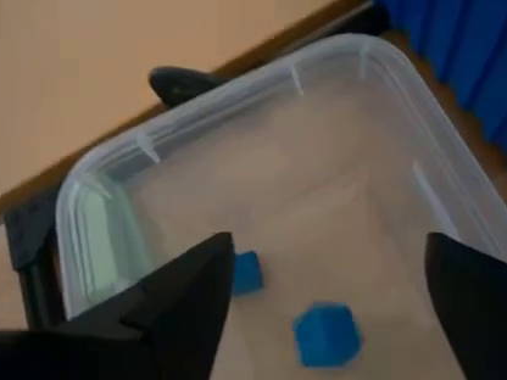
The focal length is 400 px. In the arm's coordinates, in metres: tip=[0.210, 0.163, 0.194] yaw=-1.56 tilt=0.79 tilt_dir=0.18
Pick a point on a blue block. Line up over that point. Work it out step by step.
Blue block: pixel (324, 327)
Where the gripper would land: (356, 320)
Error right in the image ≈ -0.021 m
Error up in the image ≈ -0.007 m
Image right, in the arm's axes = (cos(yaw), sin(yaw)) = (cos(-1.56), sin(-1.56)) = (0.011, -1.000)
Image up, in the arm's axes = (-sin(yaw), cos(yaw)) = (1.000, 0.011)
Move = error right × image right + error up × image up = -0.021 × (0.011, -1.000) + (-0.007) × (1.000, 0.011) = (-0.007, 0.021) m
Goal = tip + move = (0.210, 0.163) + (-0.007, 0.021) = (0.203, 0.184) m
Distance to move = √((-0.007)² + 0.021²) = 0.022 m
Lined up already (within 0.02 m)? 0.022 ≥ 0.02, so no
